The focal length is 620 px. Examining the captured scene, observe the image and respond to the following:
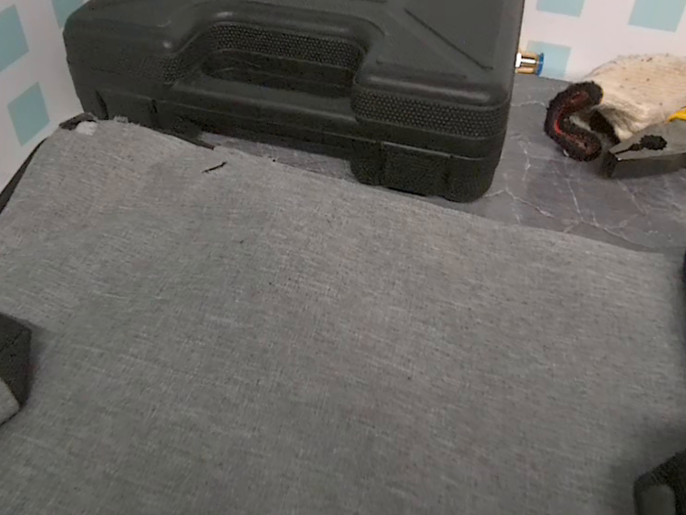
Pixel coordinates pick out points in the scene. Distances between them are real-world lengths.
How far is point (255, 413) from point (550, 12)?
1.199 ft

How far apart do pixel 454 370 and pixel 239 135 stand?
0.566 ft

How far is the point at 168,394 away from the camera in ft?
0.674

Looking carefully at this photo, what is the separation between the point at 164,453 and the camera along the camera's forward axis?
0.192m

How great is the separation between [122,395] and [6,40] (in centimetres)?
27.5

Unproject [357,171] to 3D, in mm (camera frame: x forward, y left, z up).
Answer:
(315, -7, 42)

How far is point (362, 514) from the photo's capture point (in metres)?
0.183

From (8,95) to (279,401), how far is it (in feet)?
0.980

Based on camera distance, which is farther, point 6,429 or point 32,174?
point 32,174

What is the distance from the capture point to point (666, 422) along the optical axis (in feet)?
0.675

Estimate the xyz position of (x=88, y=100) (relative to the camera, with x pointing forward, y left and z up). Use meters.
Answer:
(0.340, 0.145, 0.084)

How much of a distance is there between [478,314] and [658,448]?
0.067 metres

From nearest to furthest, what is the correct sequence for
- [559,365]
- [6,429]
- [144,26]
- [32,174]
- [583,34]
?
[6,429] < [559,365] < [32,174] < [144,26] < [583,34]

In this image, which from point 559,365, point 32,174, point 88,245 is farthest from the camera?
point 32,174

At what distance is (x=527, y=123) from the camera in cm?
37.7

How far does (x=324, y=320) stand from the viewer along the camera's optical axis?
8.93 inches

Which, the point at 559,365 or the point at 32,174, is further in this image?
the point at 32,174

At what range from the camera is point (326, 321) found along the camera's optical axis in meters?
0.227

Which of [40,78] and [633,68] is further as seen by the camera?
[40,78]

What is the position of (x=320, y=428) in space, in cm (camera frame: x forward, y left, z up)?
(19.9, 0.8, -5.0)

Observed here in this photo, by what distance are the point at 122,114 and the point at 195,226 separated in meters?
0.117

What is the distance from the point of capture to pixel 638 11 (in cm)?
42.4

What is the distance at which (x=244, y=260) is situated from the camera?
0.246 meters
